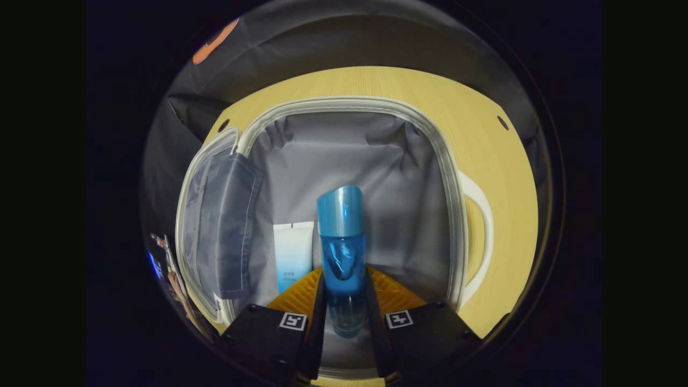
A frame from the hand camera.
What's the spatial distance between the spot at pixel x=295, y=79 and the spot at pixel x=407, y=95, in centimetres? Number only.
32.6
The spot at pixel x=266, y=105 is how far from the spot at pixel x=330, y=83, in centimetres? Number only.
17.7
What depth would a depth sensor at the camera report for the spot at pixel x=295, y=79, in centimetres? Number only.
36.7
